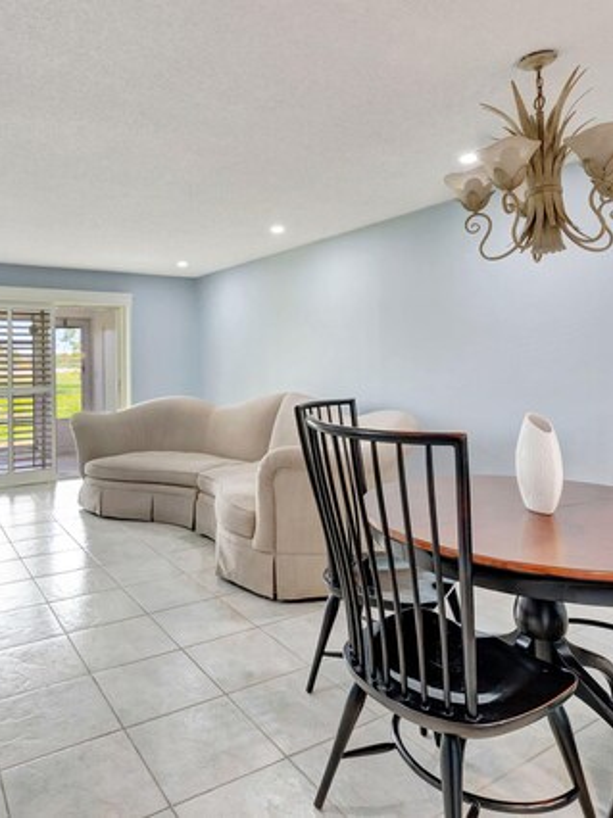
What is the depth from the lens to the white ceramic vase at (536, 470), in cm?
179.8
